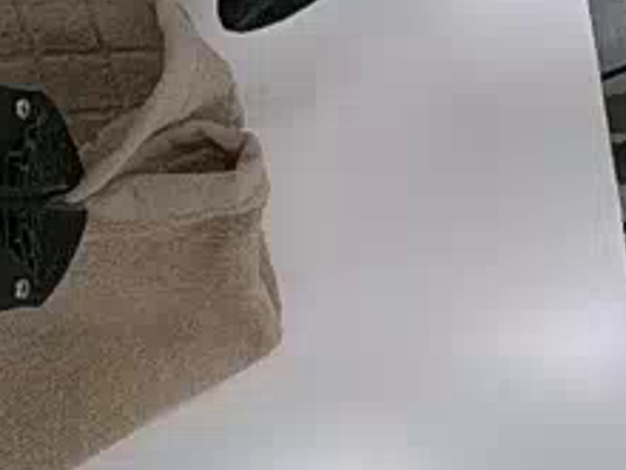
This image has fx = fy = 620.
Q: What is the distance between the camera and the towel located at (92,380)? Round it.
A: About 31 centimeters
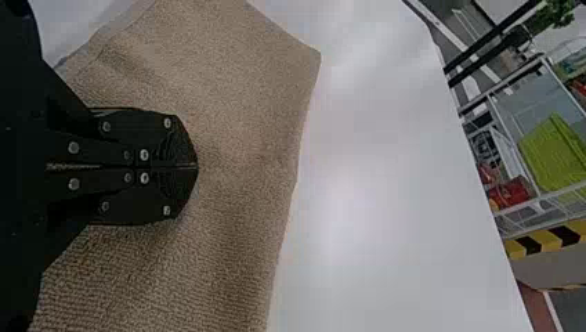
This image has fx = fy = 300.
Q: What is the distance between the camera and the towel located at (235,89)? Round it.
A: About 30 centimeters
